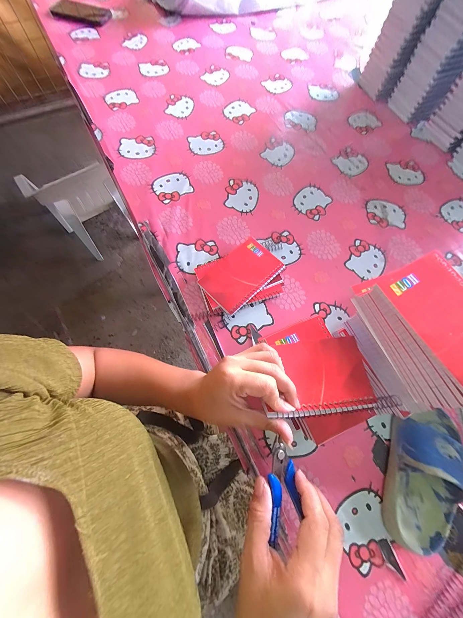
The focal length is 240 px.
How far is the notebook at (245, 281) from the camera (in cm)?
40.6
